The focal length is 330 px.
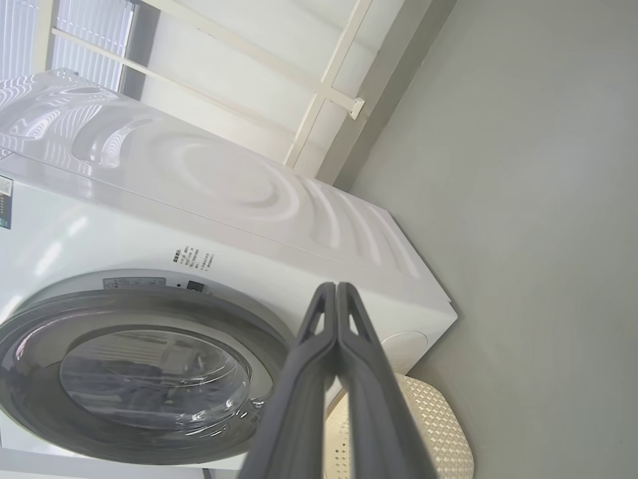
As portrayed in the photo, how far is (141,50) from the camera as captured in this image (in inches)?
47.72

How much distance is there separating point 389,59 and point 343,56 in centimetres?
17.0

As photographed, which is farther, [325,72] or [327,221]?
[325,72]

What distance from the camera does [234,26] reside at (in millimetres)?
1202

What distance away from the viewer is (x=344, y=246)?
61.2cm

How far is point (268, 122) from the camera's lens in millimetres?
1390

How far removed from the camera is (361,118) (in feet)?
4.165

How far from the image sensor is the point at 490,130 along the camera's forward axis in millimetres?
720

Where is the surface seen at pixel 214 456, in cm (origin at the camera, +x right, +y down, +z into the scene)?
(-22.6, 46.4, 66.6)

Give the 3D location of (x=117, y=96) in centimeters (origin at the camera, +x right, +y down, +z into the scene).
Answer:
(-42.6, -30.0, 71.2)

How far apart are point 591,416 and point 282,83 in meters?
1.349

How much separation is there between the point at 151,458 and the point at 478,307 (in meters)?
0.703

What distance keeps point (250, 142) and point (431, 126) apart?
0.774m

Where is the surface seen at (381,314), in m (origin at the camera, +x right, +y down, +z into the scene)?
(0.105, 0.127, 0.549)

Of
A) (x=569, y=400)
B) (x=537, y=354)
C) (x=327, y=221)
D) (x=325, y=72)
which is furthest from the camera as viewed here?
(x=325, y=72)

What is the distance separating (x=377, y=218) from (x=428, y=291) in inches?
11.54

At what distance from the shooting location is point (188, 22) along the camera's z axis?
1.117m

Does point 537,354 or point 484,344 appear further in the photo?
point 484,344

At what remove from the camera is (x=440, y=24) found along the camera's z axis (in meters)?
1.077

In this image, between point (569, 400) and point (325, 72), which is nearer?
point (569, 400)

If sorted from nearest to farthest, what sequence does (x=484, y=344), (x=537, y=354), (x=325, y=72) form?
(x=537, y=354) < (x=484, y=344) < (x=325, y=72)

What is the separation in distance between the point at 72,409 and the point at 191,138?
21.78 inches

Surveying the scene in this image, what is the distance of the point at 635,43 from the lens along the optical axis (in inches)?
18.94
